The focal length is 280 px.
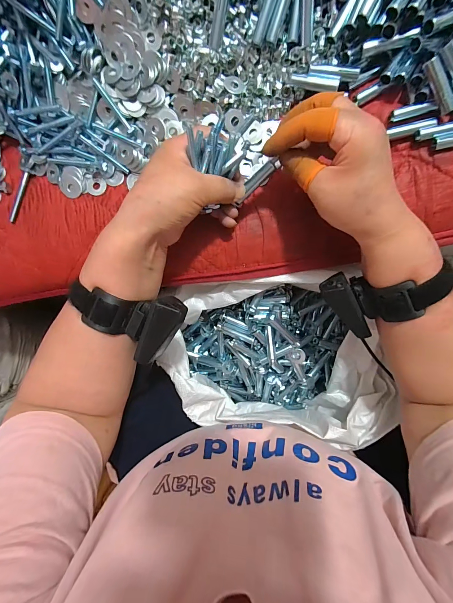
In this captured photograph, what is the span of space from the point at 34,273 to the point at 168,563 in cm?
31.8

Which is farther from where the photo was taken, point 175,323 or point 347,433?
point 347,433

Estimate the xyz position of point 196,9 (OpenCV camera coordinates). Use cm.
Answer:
(-2.8, -27.7, 26.5)

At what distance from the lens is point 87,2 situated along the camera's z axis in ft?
0.86

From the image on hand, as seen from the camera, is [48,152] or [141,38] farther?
[48,152]

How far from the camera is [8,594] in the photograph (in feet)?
0.53

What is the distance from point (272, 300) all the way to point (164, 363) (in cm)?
17.3

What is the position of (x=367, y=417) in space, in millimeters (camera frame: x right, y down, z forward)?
(180, 149, 359)

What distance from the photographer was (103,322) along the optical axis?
249 mm

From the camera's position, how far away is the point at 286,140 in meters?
0.23

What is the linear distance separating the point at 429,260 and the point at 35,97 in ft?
1.35

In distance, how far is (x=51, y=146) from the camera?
0.30 metres

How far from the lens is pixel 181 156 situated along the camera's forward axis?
238 mm

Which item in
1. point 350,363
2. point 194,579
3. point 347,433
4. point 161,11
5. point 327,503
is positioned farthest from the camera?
point 350,363

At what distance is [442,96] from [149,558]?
0.44 meters

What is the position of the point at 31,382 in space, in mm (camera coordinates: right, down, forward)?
(-182, 76, 262)

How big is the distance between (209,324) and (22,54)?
369 mm

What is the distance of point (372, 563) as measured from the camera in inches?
6.98

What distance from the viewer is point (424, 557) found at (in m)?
0.18

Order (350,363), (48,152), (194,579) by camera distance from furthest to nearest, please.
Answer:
1. (350,363)
2. (48,152)
3. (194,579)

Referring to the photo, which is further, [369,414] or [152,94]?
[369,414]

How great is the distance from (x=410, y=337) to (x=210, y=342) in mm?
288

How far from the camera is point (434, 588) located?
0.16 meters
